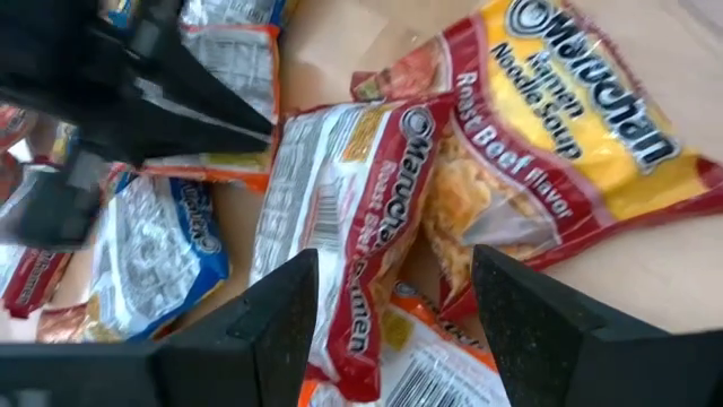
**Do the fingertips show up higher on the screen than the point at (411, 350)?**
Yes.

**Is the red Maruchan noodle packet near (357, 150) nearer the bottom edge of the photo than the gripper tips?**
No.

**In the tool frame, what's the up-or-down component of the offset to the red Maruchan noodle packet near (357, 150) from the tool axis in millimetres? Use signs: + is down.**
-22

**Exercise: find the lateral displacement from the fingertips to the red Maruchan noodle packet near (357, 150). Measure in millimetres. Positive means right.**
-12

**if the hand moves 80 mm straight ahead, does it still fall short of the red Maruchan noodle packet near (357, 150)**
No.

